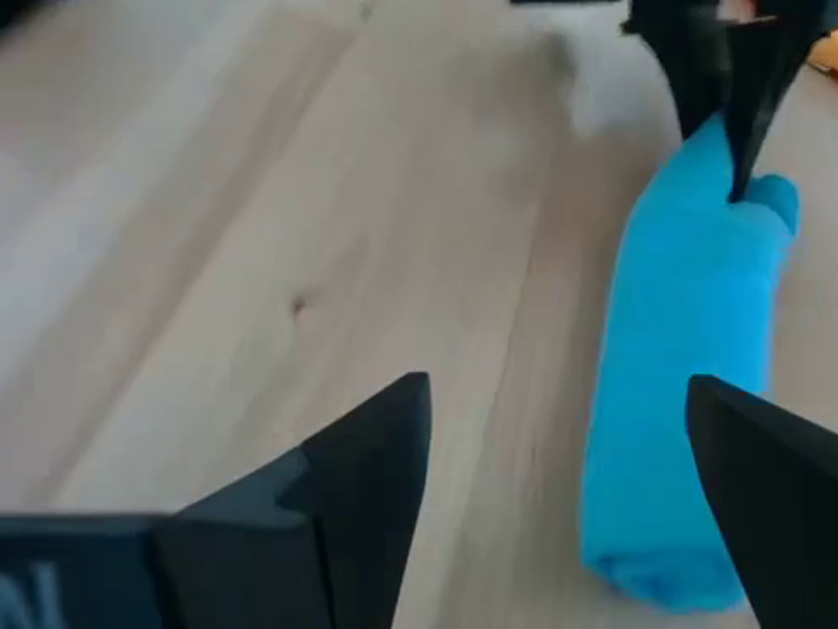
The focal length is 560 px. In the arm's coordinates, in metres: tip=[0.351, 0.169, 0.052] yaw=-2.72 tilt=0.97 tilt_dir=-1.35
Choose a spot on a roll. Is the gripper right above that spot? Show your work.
Roll: pixel (685, 411)
Where the gripper would land: (471, 493)
Error right in the picture ≈ 0.016 m
Error up in the picture ≈ -0.007 m, ignoring height (the point only appears above the landing spot because of the viewpoint)
Picture right, in the arm's axes = (cos(yaw), sin(yaw)) = (cos(-2.72), sin(-2.72)) = (-0.912, -0.409)
Picture up, in the arm's axes = (-sin(yaw), cos(yaw)) = (0.409, -0.912)
Move = error right · picture right + error up · picture up = 0.016 · (-0.912, -0.409) + (-0.007) · (0.409, -0.912) = (-0.017, 0.000) m
Goal = tip + move = (0.351, 0.169) + (-0.017, 0.000) = (0.334, 0.169) m
Length of the move = √((-0.017)² + 0.000²) = 0.017 m
Lined up (within 0.02 m)? 0.017 < 0.02, so yes
